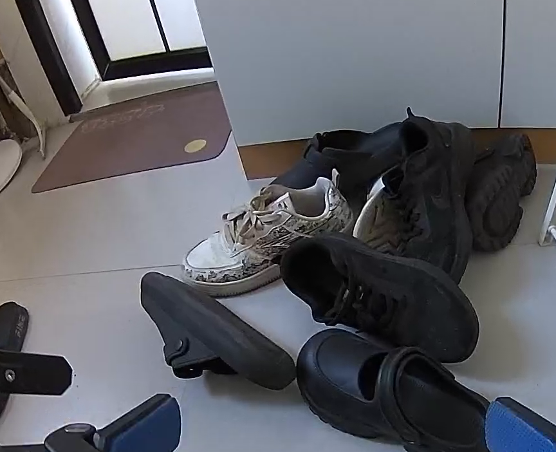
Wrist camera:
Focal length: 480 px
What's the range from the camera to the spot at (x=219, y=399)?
approx. 62.7 cm

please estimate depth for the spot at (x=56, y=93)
approx. 143.6 cm

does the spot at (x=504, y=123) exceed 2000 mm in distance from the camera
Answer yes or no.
no

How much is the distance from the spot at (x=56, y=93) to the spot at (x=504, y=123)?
approx. 133.9 cm

